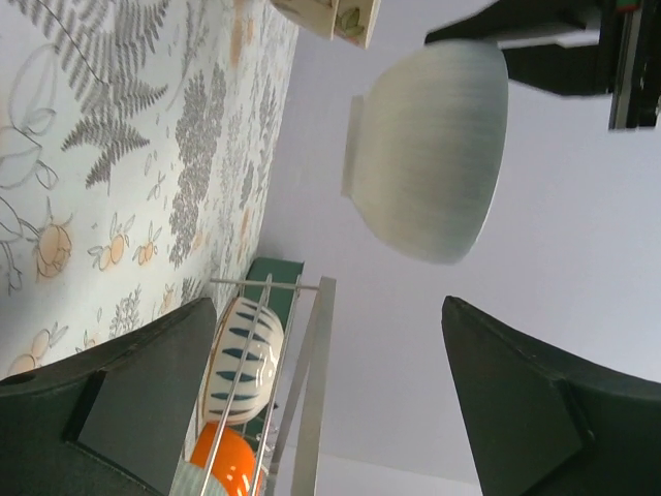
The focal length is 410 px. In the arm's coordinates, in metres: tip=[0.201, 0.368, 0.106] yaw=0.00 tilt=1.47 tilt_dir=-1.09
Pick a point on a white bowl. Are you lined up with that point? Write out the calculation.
White bowl: at (251, 395)
Going straight down, the gripper lands at: (78, 257)
Error right in the picture ≈ -0.162 m, after correcting for the viewing angle (in raw pixels, the point is right of the landing spot)
Error up in the picture ≈ -0.126 m
Picture right, in the arm's axes = (cos(yaw), sin(yaw)) = (cos(0.00), sin(0.00)) = (1.000, 0.000)
Picture up, in the arm's axes = (-sin(yaw), cos(yaw)) = (0.000, 1.000)
Move = error right × picture right + error up × picture up = -0.162 × (1.000, 0.000) + (-0.126) × (0.000, 1.000) = (-0.162, -0.126) m
Goal = tip + move = (0.201, 0.368) + (-0.162, -0.126) = (0.039, 0.242) m
Length of the move = √((-0.162)² + (-0.126)²) = 0.205 m
Lined up (within 0.02 m)? 0.205 ≥ 0.02, so no
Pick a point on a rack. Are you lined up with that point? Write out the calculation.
Rack: at (313, 357)
Going straight down, the gripper lands at: (78, 257)
Error right in the picture ≈ -0.111 m, after correcting for the viewing angle (in raw pixels, the point is right of the landing spot)
Error up in the picture ≈ -0.119 m
Picture right, in the arm's axes = (cos(yaw), sin(yaw)) = (cos(0.00), sin(0.00)) = (1.000, 0.000)
Picture up, in the arm's axes = (-sin(yaw), cos(yaw)) = (0.000, 1.000)
Move = error right × picture right + error up × picture up = -0.111 × (1.000, 0.000) + (-0.119) × (0.000, 1.000) = (-0.111, -0.119) m
Goal = tip + move = (0.201, 0.368) + (-0.111, -0.119) = (0.090, 0.249) m
Length of the move = √((-0.111)² + (-0.119)²) = 0.163 m
Lined up (within 0.02 m)? 0.163 ≥ 0.02, so no
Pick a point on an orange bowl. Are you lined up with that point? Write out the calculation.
Orange bowl: at (232, 469)
Going straight down, the gripper lands at: (78, 257)
Error right in the picture ≈ -0.221 m, after correcting for the viewing angle (in raw pixels, the point is right of the landing spot)
Error up in the picture ≈ -0.104 m
Picture right, in the arm's axes = (cos(yaw), sin(yaw)) = (cos(0.00), sin(0.00)) = (1.000, 0.000)
Picture up, in the arm's axes = (-sin(yaw), cos(yaw)) = (0.000, 1.000)
Move = error right × picture right + error up × picture up = -0.221 × (1.000, 0.000) + (-0.104) × (0.000, 1.000) = (-0.221, -0.104) m
Goal = tip + move = (0.201, 0.368) + (-0.221, -0.104) = (-0.020, 0.264) m
Length of the move = √((-0.221)² + (-0.104)²) = 0.244 m
Lined up (within 0.02 m)? 0.244 ≥ 0.02, so no
